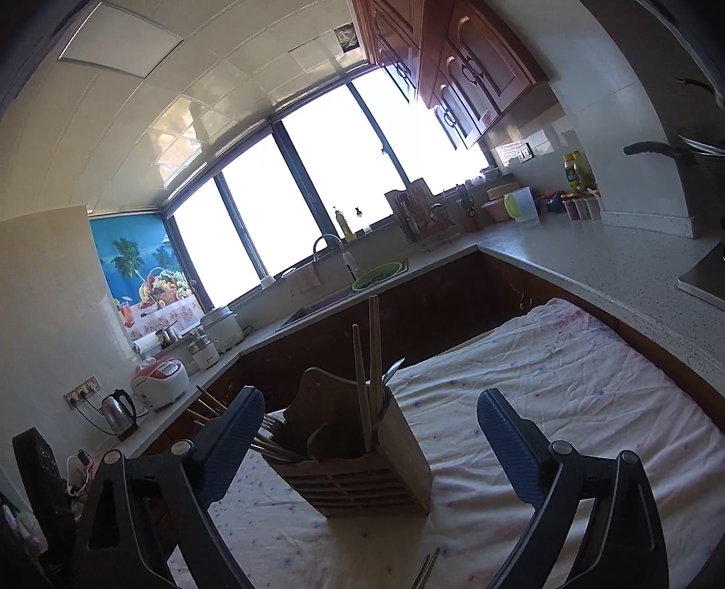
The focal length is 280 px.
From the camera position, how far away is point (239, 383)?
1.418 metres

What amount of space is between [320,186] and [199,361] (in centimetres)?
146.2

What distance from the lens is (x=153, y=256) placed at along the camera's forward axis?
5.867 ft

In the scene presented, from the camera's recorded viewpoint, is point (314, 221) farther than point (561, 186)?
Yes

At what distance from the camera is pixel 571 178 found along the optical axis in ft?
2.642

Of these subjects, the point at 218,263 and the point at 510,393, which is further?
the point at 218,263

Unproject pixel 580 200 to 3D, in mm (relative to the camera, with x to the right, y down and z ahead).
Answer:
(709, -371, 679)

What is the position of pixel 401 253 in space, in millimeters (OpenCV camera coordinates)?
(208, -369, 1737)

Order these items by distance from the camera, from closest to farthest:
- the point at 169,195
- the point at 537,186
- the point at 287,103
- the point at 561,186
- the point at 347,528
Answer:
the point at 347,528 → the point at 561,186 → the point at 537,186 → the point at 287,103 → the point at 169,195

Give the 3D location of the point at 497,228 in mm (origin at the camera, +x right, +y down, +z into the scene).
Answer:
(654, -419, 1264)

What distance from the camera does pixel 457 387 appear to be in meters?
0.428

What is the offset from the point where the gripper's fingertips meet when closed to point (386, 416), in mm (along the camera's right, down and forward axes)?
(15, 57, 109)

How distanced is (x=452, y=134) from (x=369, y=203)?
0.754 meters

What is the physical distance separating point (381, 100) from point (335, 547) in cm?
230.4

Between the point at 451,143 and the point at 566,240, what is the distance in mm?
1276

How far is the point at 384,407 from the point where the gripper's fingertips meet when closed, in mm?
130

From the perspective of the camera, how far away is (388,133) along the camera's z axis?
1709mm

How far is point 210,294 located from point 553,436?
8.563 ft

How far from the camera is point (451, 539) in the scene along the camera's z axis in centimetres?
19.5

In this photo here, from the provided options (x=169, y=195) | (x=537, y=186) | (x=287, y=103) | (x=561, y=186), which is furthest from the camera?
(x=169, y=195)

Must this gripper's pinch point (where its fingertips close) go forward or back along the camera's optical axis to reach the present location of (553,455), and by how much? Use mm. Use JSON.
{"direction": "back", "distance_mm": 68}

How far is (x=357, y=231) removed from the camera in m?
1.837

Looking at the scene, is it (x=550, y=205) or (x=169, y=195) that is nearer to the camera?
(x=550, y=205)

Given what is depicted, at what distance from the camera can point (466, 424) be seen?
343mm

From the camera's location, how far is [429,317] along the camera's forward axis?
1308 mm

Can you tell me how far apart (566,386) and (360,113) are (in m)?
2.109

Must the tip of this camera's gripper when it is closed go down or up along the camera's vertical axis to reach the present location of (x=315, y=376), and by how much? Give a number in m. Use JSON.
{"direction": "down", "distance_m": 0.031}
